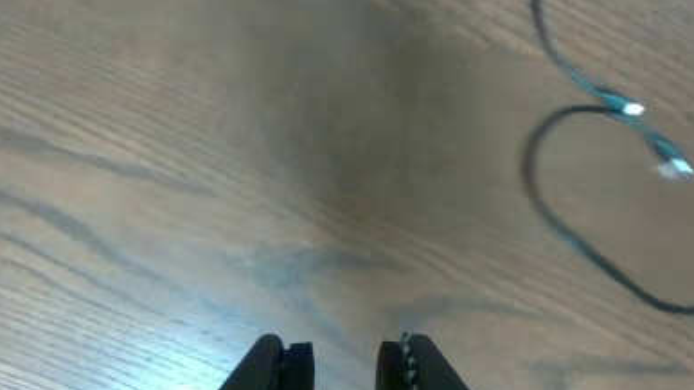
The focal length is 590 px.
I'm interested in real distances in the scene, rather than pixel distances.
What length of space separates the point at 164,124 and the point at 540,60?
11.30 inches

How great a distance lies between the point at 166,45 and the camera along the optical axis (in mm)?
415

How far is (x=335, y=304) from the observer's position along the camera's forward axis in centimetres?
39.9

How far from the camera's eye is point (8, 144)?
39.1 centimetres

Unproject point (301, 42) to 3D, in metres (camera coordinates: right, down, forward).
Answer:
(-0.034, -0.114, 0.429)

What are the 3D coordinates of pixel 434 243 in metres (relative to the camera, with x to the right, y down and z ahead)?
(0.061, 0.034, 0.415)

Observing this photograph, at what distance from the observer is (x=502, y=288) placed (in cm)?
41.5

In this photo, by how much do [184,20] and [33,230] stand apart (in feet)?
0.585

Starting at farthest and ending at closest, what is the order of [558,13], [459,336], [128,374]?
[558,13] > [459,336] > [128,374]

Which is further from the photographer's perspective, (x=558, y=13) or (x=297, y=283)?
(x=558, y=13)

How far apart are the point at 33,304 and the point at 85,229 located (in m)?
0.056

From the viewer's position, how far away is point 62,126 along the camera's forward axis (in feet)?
1.303

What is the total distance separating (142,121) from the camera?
15.92 inches

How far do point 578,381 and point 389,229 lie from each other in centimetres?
16.7

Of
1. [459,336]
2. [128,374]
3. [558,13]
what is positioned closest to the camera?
[128,374]

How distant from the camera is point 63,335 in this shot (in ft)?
1.232

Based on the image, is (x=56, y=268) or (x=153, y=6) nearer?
(x=56, y=268)

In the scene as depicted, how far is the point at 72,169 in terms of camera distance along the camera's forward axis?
1.290 ft

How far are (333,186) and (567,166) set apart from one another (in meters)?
0.177

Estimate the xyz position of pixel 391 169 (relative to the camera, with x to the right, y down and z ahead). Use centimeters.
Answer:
(3.2, -1.9, 42.0)

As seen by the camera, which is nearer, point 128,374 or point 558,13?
point 128,374

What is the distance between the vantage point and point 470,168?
42.8 centimetres

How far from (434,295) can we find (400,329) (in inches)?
1.31
